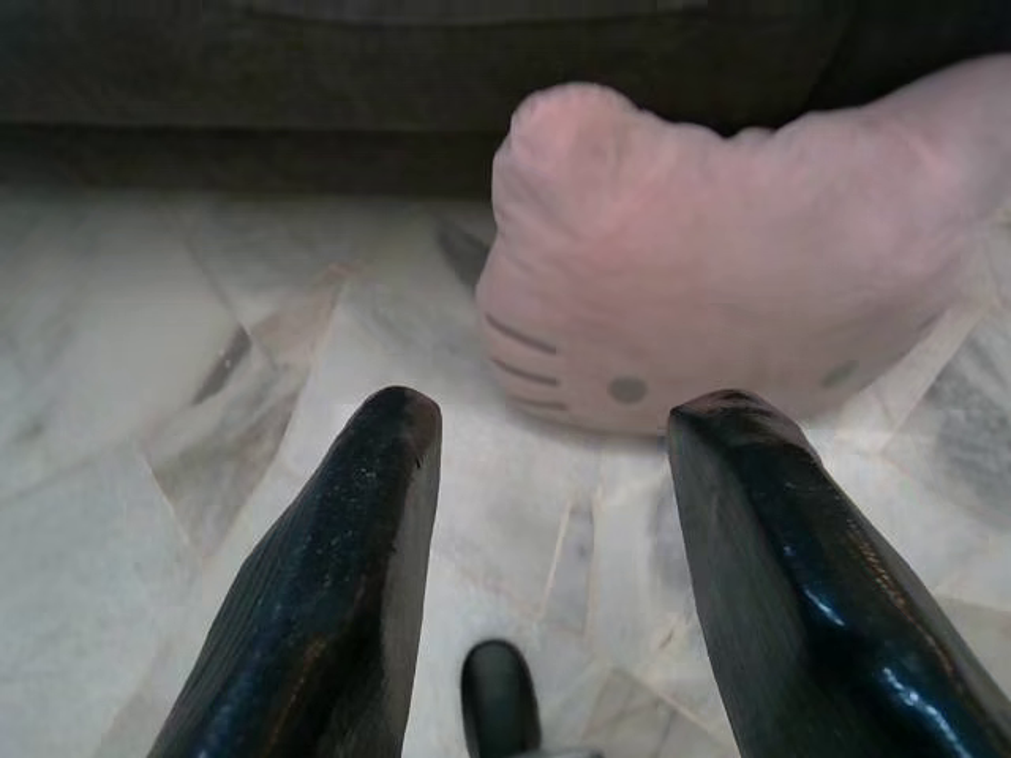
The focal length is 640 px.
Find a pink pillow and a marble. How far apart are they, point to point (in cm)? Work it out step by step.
Pink pillow: at (675, 261), depth ≈ 44.7 cm
Marble: at (97, 556), depth ≈ 66.3 cm
Gap across the image ≈ 60.5 cm
Depth gap = 66.3 - 44.7 = 21.6 cm
Straight-line distance = √(gap across the image² + depth gap²) = √(60.5² + 21.6²) = 64.2 cm
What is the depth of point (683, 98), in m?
0.44
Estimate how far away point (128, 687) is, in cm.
62.2
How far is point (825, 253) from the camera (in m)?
0.45
